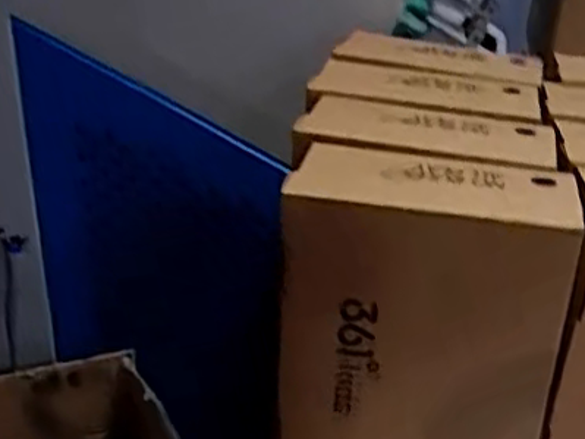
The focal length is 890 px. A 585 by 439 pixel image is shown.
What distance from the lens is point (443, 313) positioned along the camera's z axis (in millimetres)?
761

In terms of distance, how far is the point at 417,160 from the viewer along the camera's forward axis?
79.9cm

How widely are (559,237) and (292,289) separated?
0.227 metres

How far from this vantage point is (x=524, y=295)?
741 mm

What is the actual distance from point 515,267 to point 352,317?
5.81 inches

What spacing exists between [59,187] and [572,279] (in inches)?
37.11

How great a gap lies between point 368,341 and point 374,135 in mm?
203

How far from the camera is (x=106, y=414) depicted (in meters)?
1.489

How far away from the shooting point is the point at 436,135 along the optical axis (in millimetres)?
877

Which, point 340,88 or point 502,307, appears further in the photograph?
point 340,88

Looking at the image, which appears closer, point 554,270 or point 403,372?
point 554,270

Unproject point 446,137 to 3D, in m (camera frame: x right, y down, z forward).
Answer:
(0.151, -0.080, 0.873)

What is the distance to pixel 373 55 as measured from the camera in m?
1.061

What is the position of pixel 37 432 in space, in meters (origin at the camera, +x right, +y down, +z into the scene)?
(-0.401, 0.339, 1.454)

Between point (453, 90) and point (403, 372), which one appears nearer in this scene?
point (403, 372)

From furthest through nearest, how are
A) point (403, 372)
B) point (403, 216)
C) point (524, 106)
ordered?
point (524, 106) > point (403, 372) > point (403, 216)

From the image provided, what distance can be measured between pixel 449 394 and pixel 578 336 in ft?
0.423

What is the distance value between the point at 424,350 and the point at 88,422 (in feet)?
2.823

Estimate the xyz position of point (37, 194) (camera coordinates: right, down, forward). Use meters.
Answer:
(-0.400, -0.035, 1.500)

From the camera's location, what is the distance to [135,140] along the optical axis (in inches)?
50.94

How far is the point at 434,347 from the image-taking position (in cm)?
78.0

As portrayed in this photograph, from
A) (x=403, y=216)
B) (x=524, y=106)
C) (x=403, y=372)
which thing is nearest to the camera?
(x=403, y=216)

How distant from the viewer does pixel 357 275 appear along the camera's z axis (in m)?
0.745
